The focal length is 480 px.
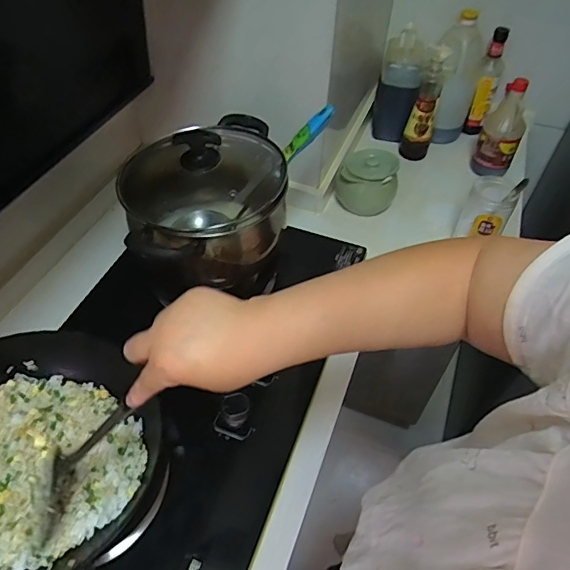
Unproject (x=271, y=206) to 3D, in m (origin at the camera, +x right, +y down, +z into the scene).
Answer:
(-0.019, -0.115, 0.713)

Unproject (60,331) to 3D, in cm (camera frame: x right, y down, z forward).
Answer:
(-28.8, 6.0, 62.2)

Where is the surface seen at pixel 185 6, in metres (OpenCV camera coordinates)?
(-0.178, -0.500, 0.870)

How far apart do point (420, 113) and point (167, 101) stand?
1.811 ft

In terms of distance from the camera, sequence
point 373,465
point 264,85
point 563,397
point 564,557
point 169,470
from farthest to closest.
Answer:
1. point 373,465
2. point 264,85
3. point 169,470
4. point 563,397
5. point 564,557

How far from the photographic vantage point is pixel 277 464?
70.0 cm

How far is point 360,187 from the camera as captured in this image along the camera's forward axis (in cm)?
96.5

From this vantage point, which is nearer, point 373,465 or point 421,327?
point 421,327

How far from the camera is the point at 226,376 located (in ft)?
1.183

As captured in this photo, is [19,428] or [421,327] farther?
[19,428]

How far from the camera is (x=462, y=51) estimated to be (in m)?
1.001

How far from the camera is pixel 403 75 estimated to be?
1046 millimetres

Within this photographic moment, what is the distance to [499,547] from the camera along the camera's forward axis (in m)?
0.245

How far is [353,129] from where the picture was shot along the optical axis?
1241mm

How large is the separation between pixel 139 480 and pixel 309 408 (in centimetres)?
23.2

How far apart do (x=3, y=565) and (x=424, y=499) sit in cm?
44.9

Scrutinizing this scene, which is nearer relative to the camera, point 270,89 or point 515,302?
point 515,302

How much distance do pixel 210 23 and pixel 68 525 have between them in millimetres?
831

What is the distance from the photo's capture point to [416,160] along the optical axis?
1159mm

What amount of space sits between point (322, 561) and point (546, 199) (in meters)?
1.138

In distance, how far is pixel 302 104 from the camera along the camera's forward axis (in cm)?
101.0

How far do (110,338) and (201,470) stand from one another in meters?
0.225

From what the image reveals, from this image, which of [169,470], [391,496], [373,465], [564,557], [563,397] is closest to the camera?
[564,557]
